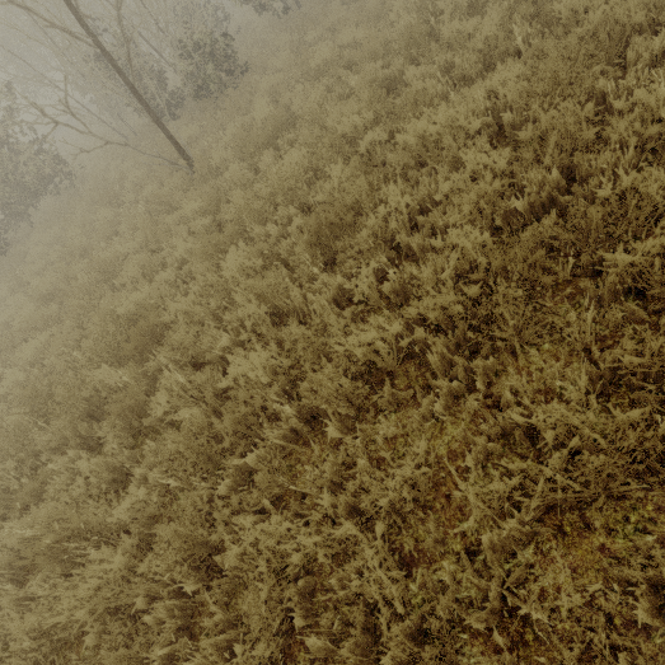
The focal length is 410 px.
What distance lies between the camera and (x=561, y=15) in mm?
4989

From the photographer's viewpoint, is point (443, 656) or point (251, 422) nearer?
point (443, 656)

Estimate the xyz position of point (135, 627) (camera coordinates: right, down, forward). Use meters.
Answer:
(-1.56, 2.33, 3.25)

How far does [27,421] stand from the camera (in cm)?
581

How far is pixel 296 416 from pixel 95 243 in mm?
7926

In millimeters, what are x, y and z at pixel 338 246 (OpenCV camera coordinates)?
(78, -1033, 4852)

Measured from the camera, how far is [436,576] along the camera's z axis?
260 centimetres

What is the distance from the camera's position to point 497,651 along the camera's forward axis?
7.34 feet

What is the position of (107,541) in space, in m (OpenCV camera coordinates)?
(-2.33, 2.16, 4.27)

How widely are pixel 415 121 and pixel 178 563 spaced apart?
5.41 metres

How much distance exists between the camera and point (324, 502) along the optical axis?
112 inches

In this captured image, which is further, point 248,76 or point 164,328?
point 248,76

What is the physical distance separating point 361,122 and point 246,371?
170 inches

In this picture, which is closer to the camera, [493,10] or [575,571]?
[575,571]

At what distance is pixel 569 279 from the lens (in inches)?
133

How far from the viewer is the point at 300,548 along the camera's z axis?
2.90 metres

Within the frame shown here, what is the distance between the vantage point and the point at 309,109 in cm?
767

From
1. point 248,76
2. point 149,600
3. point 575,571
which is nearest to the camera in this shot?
point 575,571

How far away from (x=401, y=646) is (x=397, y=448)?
1313 mm

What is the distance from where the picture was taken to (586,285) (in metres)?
2.93

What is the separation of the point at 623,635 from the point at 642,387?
54.3 inches

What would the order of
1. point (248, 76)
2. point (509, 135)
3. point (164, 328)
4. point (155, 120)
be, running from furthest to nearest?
point (248, 76) → point (155, 120) → point (164, 328) → point (509, 135)

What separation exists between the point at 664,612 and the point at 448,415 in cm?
158
